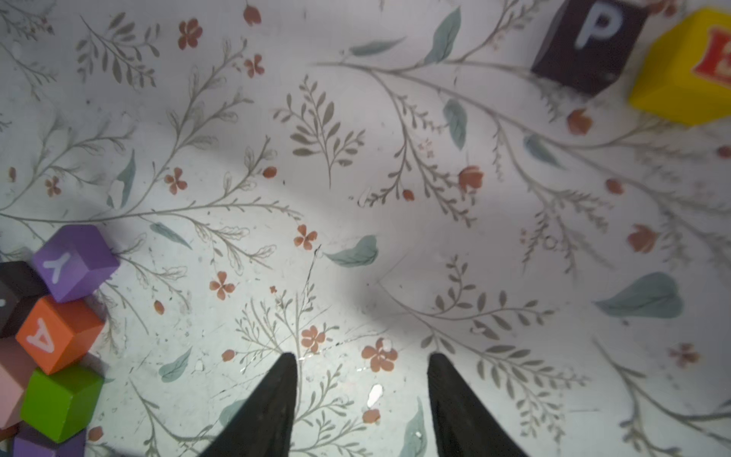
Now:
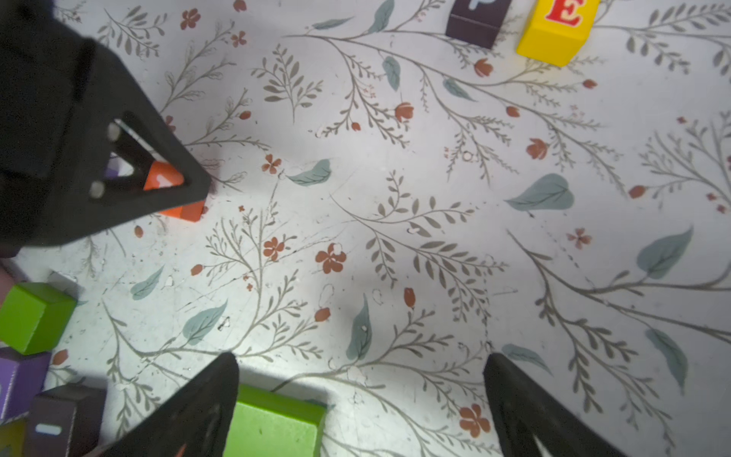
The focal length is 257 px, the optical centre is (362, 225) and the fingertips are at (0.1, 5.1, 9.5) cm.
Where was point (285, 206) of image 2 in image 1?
[324, 290]
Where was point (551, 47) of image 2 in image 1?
[688, 104]
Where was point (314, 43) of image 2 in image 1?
[353, 75]
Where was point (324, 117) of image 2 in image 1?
[368, 180]
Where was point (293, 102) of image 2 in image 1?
[328, 158]
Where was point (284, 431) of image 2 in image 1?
out of view
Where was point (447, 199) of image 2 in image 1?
[522, 295]
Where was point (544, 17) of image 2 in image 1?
[690, 69]
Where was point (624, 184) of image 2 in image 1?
out of view
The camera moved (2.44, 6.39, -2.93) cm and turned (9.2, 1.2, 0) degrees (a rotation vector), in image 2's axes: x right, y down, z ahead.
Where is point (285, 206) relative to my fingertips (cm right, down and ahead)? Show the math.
In image 1: (324, 290)
Lens distortion: small
Without the rotation = (324, 290) rotated by (-9.2, -1.2, 0) degrees = (316, 336)
Disparity in y = 336 − 206 = 130 px
Pixels from centre = 336 − 225 = 111 px
Depth = (focal length × move down − pixels from centre × move ahead) / disparity = (257 × 6.39 − 111 × (-2.93)) / 130 = (1642.23 − (-325.23)) / 130 = 1967.46 / 130 = 15.1 cm
Right of the camera = (x − centre x) × depth / focal length = (285 − 362) × 15.1 / 257 = -4.5 cm
Down from the camera = (y − centre y) × depth / focal length = (206 − 225) × 15.1 / 257 = -1.1 cm
Offset = (right, down, depth) − fingertips = (-4.5, -1.1, 15.1) − (0.1, 5.1, 9.5) = (-4.6, -6.2, 5.6) cm
Between the fingers? no
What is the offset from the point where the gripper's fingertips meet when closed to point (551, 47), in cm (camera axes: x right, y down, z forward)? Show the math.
In image 1: (688, 104)
Lens distortion: small
Without the rotation = (688, 104) rotated by (-9.2, -1.2, 0) degrees = (656, 154)
Disparity in y = 154 − 47 = 107 px
Pixels from centre = 154 − 225 = -71 px
Depth = (focal length × move down − pixels from centre × move ahead) / disparity = (257 × 6.39 − (-71) × (-2.93)) / 107 = (1642.23 − 208.03) / 107 = 1434.2 / 107 = 13.4 cm
Right of the camera ≈ 10.0 cm
Down from the camera ≈ -8.7 cm
Offset = (right, down, depth) − fingertips = (10.0, -8.7, 13.4) − (0.1, 5.1, 9.5) = (9.9, -13.8, 3.9) cm
Between the fingers? no
